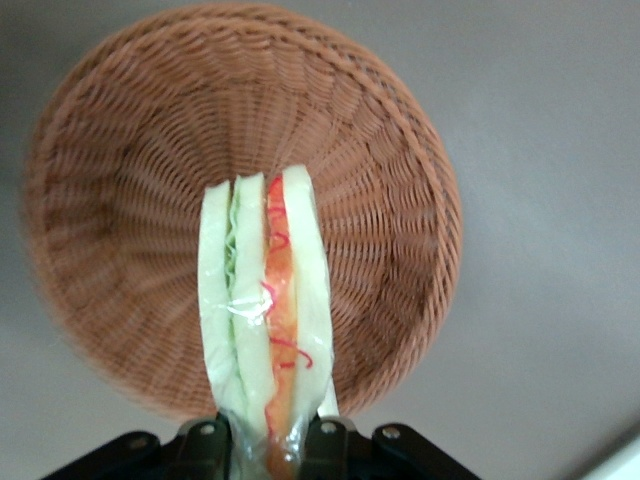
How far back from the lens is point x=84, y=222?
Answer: ~28.1 centimetres
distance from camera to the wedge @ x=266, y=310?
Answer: ~15.0 centimetres
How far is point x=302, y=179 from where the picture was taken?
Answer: ~17.2 centimetres
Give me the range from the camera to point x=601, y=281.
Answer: ~30.4 centimetres
